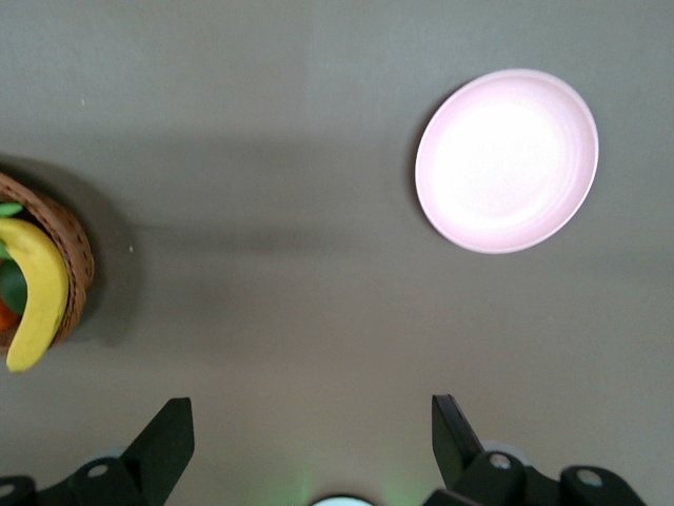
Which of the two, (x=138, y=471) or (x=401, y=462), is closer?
(x=138, y=471)

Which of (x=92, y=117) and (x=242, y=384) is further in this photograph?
(x=242, y=384)

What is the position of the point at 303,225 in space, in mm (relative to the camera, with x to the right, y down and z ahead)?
(-44, -36, 503)

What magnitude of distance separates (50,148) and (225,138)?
0.216m

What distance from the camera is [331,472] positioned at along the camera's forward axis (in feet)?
2.107

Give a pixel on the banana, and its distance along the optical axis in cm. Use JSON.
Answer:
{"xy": [37, 296], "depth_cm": 44.0}

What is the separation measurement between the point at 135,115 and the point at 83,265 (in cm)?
19.0

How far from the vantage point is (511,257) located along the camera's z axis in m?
0.506

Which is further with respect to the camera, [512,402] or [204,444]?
[204,444]

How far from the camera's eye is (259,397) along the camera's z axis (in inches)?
23.52

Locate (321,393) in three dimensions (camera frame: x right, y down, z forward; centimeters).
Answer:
(-2.6, 20.1, 58.9)

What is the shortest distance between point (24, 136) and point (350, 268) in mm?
421

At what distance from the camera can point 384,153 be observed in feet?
1.541

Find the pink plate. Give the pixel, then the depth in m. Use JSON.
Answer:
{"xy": [508, 160], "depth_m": 0.460}

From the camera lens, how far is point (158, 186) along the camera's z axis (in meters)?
0.494

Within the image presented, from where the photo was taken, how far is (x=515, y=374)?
564mm

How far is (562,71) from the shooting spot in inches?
16.99

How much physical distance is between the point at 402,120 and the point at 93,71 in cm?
35.2

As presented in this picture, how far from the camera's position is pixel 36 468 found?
671 mm
